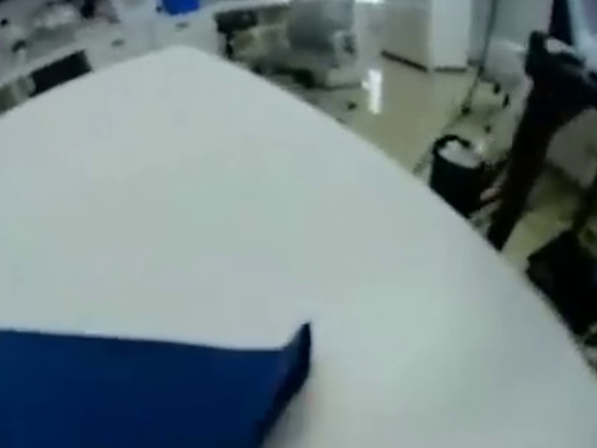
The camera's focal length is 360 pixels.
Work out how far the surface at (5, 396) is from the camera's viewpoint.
141 mm.
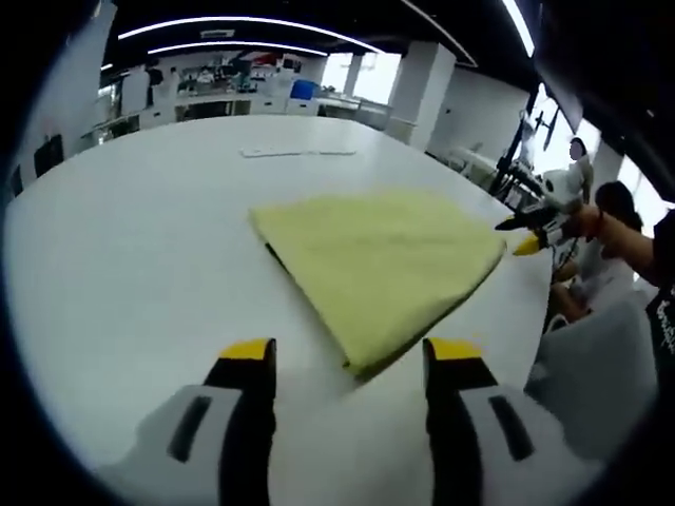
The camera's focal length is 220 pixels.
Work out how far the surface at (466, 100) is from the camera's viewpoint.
3656 mm.
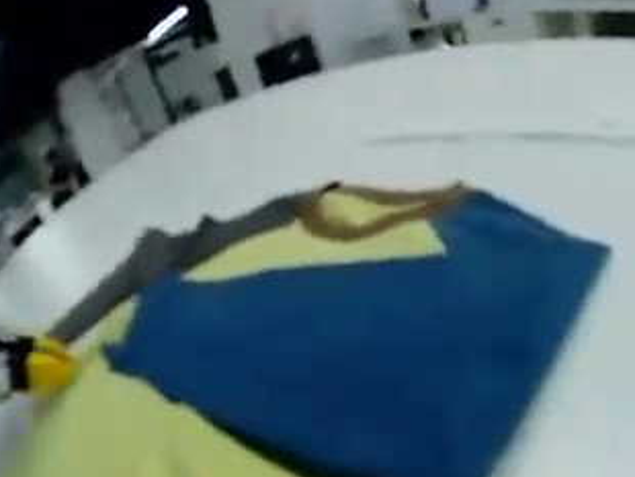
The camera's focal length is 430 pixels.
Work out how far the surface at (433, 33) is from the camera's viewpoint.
2809 mm.
